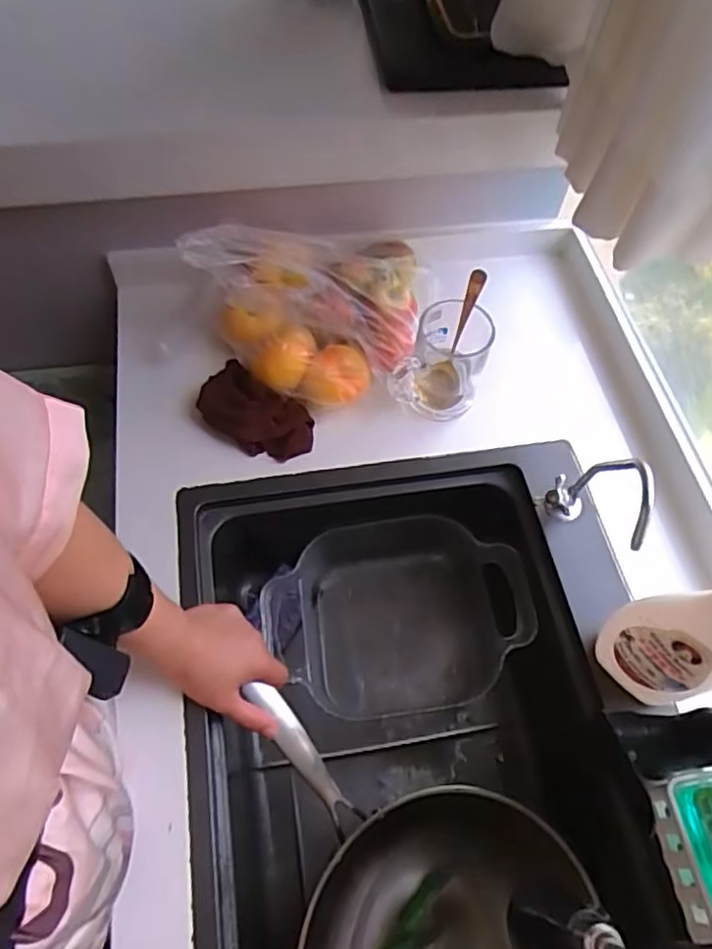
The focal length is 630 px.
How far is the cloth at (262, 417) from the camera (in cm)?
71.5
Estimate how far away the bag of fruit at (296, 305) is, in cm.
69.3
